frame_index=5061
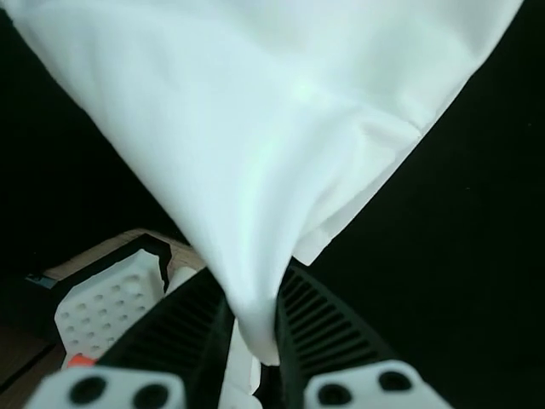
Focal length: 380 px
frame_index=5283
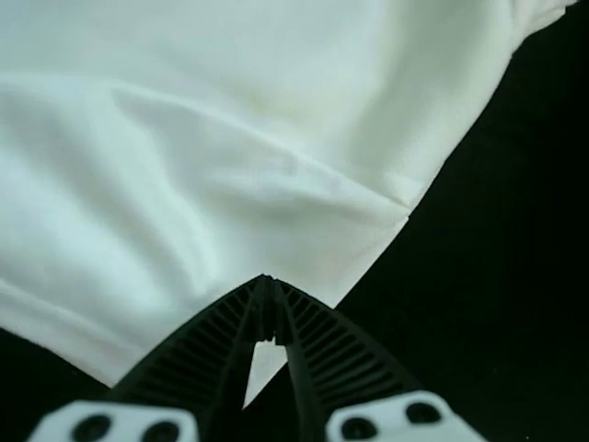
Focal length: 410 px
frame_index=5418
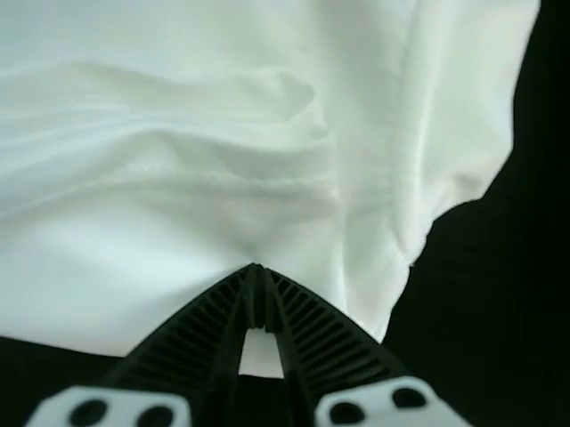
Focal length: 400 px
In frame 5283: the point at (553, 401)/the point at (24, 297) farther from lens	the point at (553, 401)
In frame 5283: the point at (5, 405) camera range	13.9 cm
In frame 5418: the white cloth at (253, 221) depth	13.3 cm
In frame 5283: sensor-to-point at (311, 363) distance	9.3 cm
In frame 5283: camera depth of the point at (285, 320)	11.0 cm
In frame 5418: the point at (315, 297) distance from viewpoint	11.8 cm
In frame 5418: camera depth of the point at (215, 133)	12.5 cm
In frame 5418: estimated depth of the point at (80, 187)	12.7 cm
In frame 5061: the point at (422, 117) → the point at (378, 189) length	3.9 cm
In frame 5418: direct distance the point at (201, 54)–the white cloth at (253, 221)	5.4 cm
